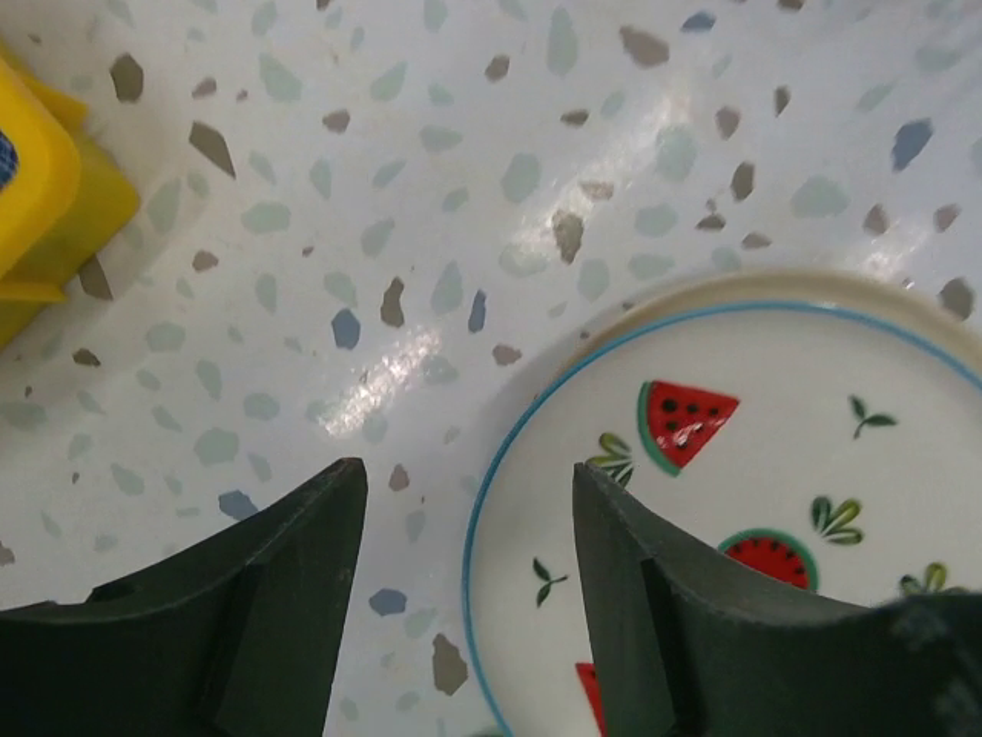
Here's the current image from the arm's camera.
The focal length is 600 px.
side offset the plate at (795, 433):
115 millimeters to the right
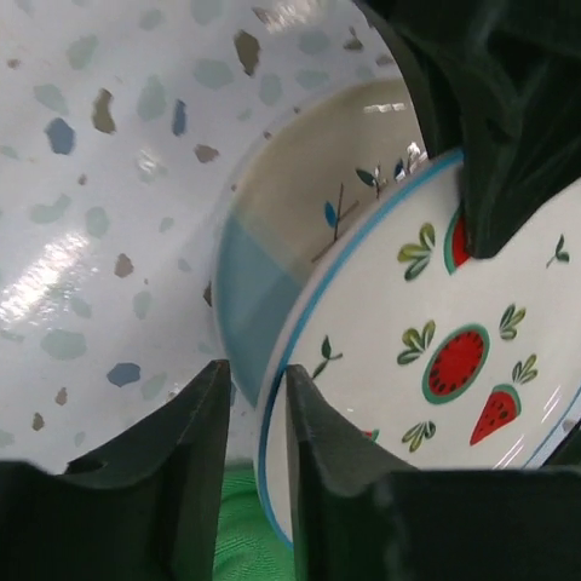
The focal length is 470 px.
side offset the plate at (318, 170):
27 millimeters to the right
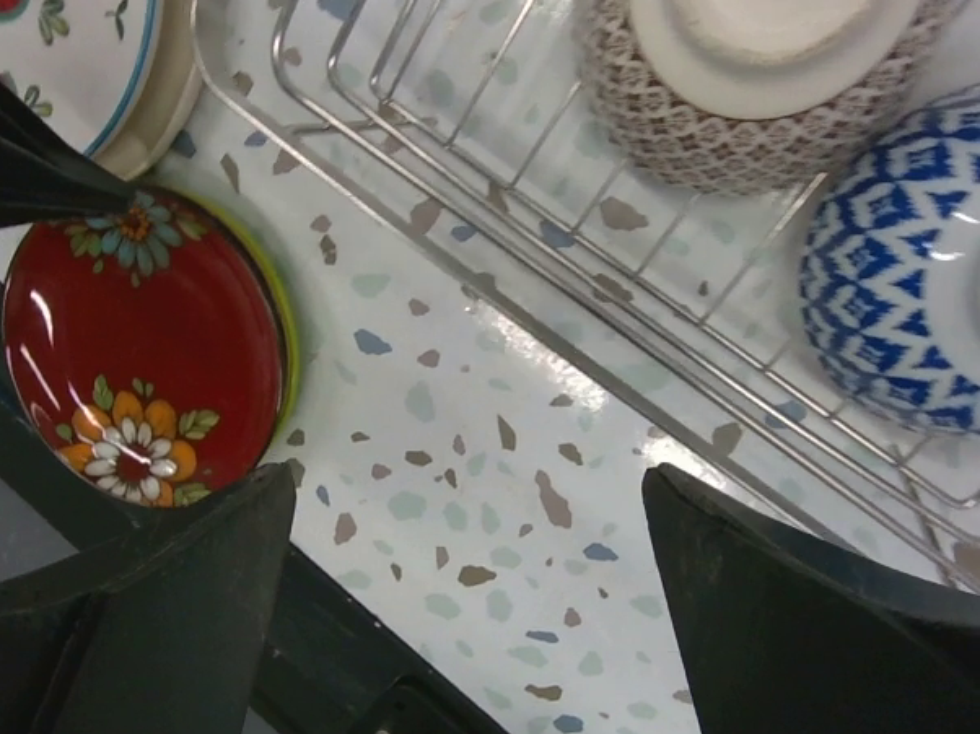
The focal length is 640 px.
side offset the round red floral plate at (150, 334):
160 millimeters to the left
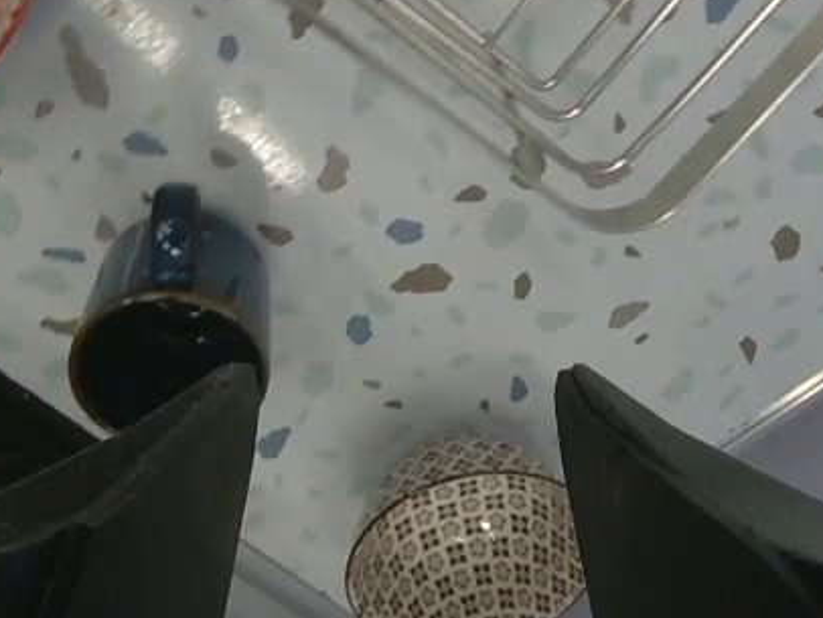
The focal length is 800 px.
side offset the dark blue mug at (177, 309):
75 millimeters to the left
